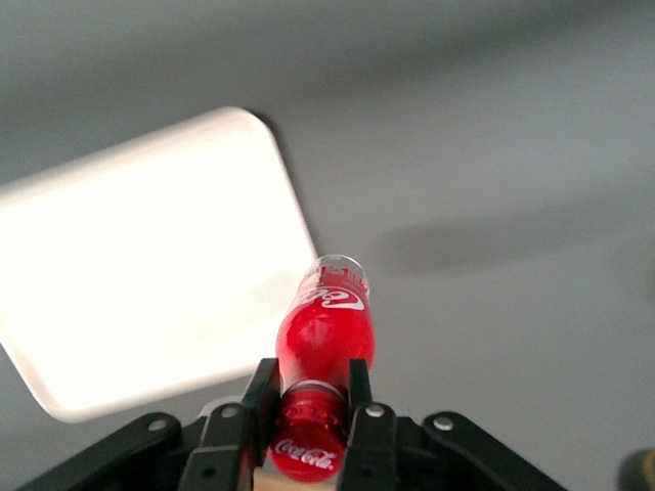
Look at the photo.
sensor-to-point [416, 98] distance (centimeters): 36
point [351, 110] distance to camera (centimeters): 37
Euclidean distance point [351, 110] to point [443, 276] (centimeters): 19
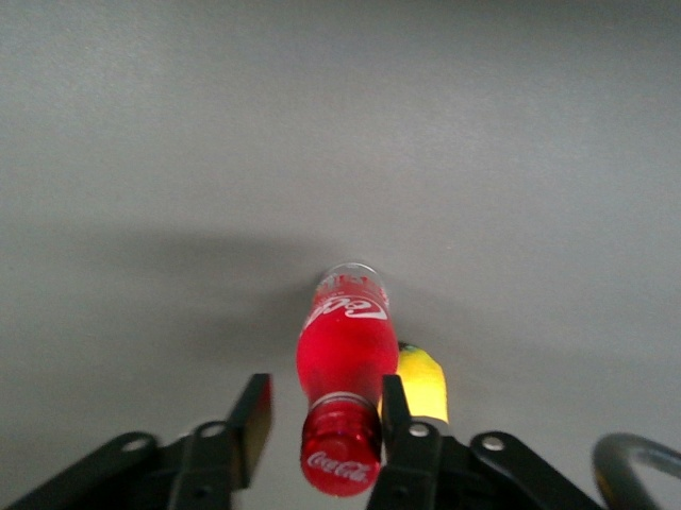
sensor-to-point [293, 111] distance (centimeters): 28
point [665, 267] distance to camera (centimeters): 30
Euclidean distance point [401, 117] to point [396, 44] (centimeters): 5
